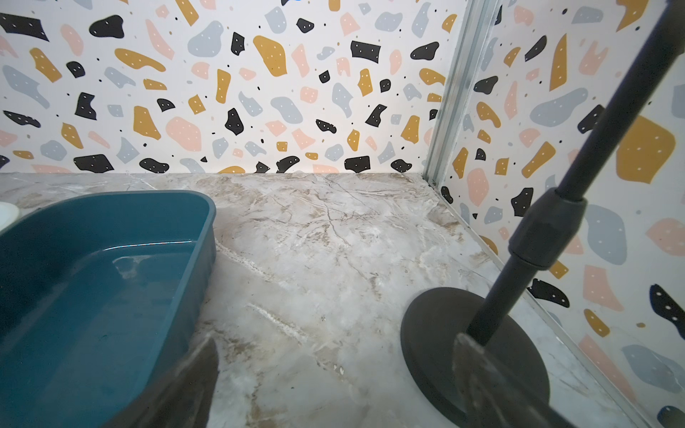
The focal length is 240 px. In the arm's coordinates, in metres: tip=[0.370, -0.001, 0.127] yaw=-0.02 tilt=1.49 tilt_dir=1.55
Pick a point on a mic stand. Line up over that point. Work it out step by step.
Mic stand: at (433, 333)
Spot straight below the gripper: below the image
Error right in the image ≈ 0.089 m
Error up in the image ≈ 0.074 m
Image right, in the arm's axes = (cos(yaw), sin(yaw)) = (cos(-0.02), sin(-0.02)) = (1.000, -0.020)
Image up, in the arm's axes = (-sin(yaw), cos(yaw)) = (0.020, 1.000)
Move = error right × image right + error up × image up = 0.089 × (1.000, -0.020) + 0.074 × (0.020, 1.000) = (0.090, 0.072) m
New position = tip + move = (0.370, -0.001) + (0.090, 0.072) = (0.460, 0.071) m
Distance to move = √(0.090² + 0.072²) = 0.115 m
Already lined up (within 0.02 m)? 0.115 ≥ 0.02, so no
